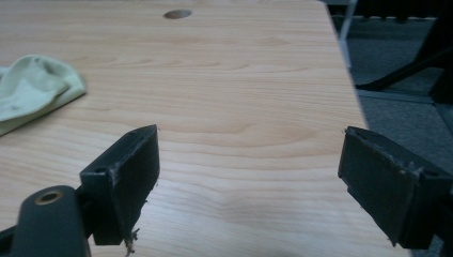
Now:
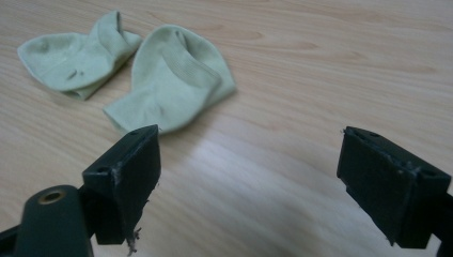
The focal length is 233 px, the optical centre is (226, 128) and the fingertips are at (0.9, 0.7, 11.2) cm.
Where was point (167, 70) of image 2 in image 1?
[27, 85]
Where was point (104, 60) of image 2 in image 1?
out of view
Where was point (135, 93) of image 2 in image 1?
out of view
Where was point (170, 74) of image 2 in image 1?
[29, 87]
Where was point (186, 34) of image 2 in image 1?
[46, 61]
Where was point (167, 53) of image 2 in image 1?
[27, 74]
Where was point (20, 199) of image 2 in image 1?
out of view
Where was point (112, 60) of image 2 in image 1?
out of view
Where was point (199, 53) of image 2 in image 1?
[58, 72]
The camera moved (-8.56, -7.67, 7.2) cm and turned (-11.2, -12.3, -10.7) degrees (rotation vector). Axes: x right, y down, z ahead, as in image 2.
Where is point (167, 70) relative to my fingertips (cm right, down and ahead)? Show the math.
Same point in image 1: (27, 85)
Lens distortion: small
Without the rotation = (27, 85) rotated by (11.2, 12.3, 10.7) degrees = (105, 15)
Parallax in x = 105 - 167 = -62 px
Pixels from centre = 105 - 226 = -121 px
Depth = (focal length * move right - pixels from centre * move ahead) / parallax = (233 * (-8.56) - (-121) * 7.2) / (-62) = (-1994.48 - (-871.2)) / (-62) = -1123.28 / (-62) = 18.1 cm
Right of the camera = (x - centre x) * depth / focal length = (167 - 226) * 18.1 / 233 = -4.6 cm
Down from the camera = (y - centre y) * depth / focal length = (70 - 128) * 18.1 / 233 = -4.5 cm
Offset = (right, down, depth) - fingertips = (-4.6, -4.5, 18.1) - (0.9, 0.7, 11.2) = (-5.5, -5.2, 6.9) cm
Between the fingers? no
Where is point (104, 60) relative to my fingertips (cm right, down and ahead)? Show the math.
Same point in image 1: out of view, so can't triangulate
Depth ≈ 19.5 cm
Right of the camera = (x - centre x) * depth / focal length = (104 - 226) * 19.5 / 233 = -10.2 cm
Down from the camera = (y - centre y) * depth / focal length = (60 - 128) * 19.5 / 233 = -5.7 cm
Offset = (right, down, depth) - fingertips = (-10.2, -5.7, 19.5) - (0.9, 0.7, 11.2) = (-11.1, -6.4, 8.3) cm
Between the fingers? no
